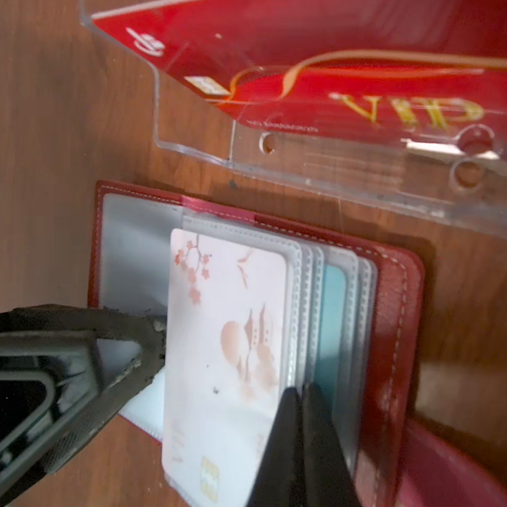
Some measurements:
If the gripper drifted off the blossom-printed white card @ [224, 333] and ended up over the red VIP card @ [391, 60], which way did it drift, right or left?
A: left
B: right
B
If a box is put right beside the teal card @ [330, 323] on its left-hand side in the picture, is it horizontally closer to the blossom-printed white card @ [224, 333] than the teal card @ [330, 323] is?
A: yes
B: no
A
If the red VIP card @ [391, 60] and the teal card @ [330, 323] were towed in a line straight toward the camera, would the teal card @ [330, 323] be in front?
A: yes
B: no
B
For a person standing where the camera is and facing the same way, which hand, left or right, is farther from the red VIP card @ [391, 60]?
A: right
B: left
B
